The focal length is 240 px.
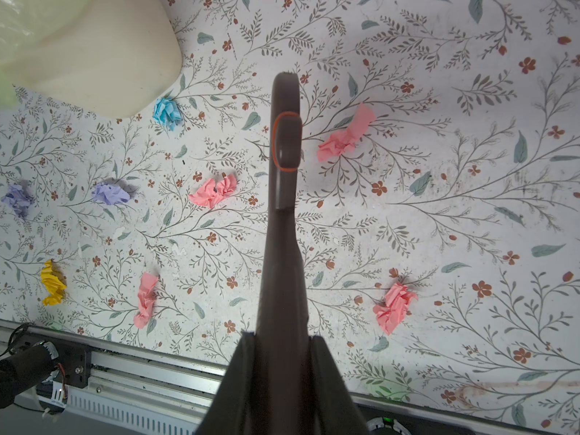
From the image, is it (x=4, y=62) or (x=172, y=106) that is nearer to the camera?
(x=4, y=62)

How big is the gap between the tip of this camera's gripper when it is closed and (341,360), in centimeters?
28.6

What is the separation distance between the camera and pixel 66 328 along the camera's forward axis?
0.462 m

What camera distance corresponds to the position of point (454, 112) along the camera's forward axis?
1.000ft

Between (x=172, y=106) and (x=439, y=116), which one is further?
(x=172, y=106)

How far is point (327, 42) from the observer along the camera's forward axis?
1.123 ft

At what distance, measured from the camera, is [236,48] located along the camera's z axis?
1.236 feet

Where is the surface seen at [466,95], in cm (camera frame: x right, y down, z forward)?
(21.6, -14.0, 30.2)

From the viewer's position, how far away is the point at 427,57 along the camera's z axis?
312 mm

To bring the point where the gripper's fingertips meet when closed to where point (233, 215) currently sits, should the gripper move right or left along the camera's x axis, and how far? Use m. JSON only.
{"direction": "left", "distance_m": 0.084}

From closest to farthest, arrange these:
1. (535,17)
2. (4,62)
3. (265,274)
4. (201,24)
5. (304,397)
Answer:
(304,397) → (265,274) → (4,62) → (535,17) → (201,24)

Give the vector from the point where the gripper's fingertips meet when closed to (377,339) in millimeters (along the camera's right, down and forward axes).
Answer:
(118, 101, 231)

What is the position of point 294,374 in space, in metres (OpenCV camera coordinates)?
(0.001, 0.045, 0.076)

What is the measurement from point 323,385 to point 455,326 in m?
0.313

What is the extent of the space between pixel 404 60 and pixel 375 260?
0.248 meters

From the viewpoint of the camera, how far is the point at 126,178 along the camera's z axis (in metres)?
0.428

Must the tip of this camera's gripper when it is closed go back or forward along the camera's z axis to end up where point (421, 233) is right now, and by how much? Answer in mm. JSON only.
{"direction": "forward", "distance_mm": 218}

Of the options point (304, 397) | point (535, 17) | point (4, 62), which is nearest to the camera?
point (304, 397)

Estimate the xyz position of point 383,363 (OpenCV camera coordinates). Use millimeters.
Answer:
(121, 178, 324)

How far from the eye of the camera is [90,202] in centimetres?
44.9

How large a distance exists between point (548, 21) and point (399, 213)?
0.259 metres

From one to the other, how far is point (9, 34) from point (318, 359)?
34.9 centimetres

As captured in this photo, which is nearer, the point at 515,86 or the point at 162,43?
the point at 515,86

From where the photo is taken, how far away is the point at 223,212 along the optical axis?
381 mm

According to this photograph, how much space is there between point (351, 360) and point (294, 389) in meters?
0.304

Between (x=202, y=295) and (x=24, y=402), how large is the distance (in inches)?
19.05

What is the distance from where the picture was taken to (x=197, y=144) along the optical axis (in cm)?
39.3
